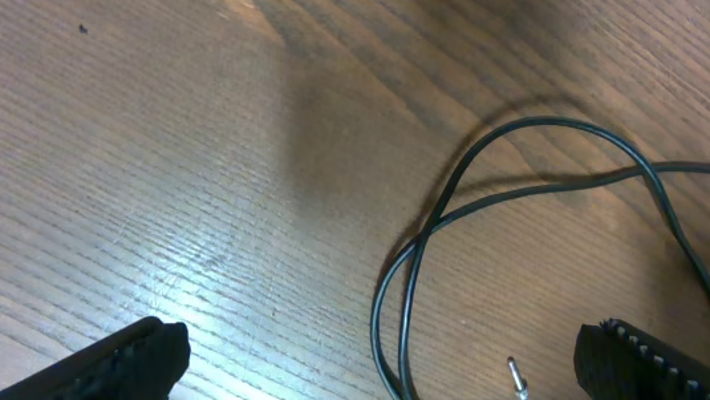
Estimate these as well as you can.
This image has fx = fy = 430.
From the viewpoint of this photo, the spot at (x=92, y=285) is 21 cm away.
The range from the camera to the spot at (x=467, y=75) is 22 cm.
The range from the camera to the spot at (x=297, y=342) is 22 cm.
In this image, the depth of the spot at (x=202, y=129) is roughly 21 cm.
Of the spot at (x=161, y=366) and the spot at (x=67, y=189), the one in front from the camera's view is the spot at (x=161, y=366).
The picture puts the spot at (x=487, y=281) at a depth of 23 cm.
